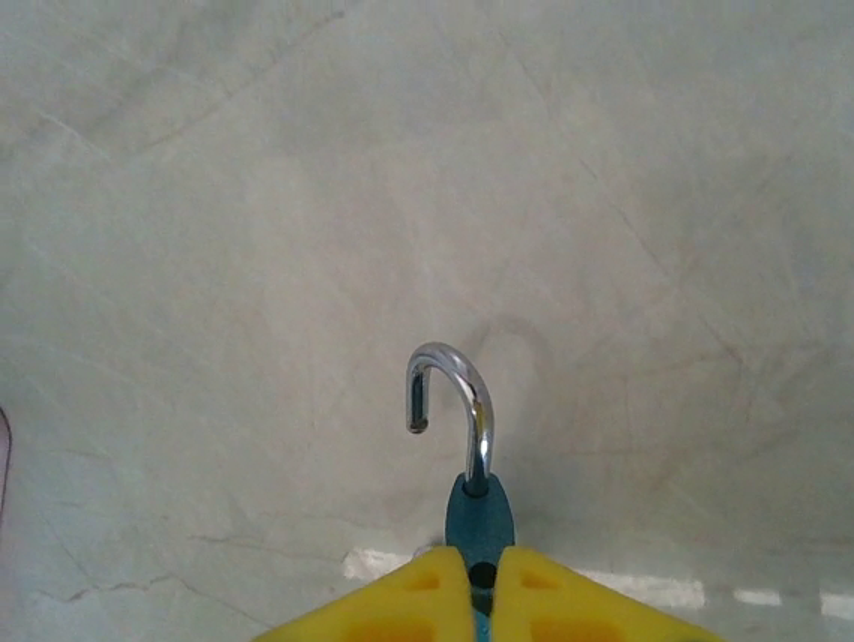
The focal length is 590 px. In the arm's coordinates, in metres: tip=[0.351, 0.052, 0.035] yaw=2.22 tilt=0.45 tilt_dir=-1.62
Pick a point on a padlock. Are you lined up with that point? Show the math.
Padlock: at (481, 512)
Where the gripper would land: (515, 533)
Offset right in the picture: about -0.005 m
Offset up in the picture: about 0.005 m
Picture right, in the arm's axes = (cos(yaw), sin(yaw)) = (cos(2.22), sin(2.22)) = (-0.605, 0.797)
Picture up, in the arm's axes = (-sin(yaw), cos(yaw)) = (-0.797, -0.605)
Move = offset right * picture right + offset up * picture up = -0.005 * (-0.605, 0.797) + 0.005 * (-0.797, -0.605) = (-0.001, -0.007) m
Target = tip + move = (0.351, 0.052) + (-0.001, -0.007) = (0.350, 0.045) m
Distance to move = sqrt((-0.001)^2 + (-0.007)^2) = 0.007 m
Lined up (within 0.02 m)? 0.007 < 0.02, so yes
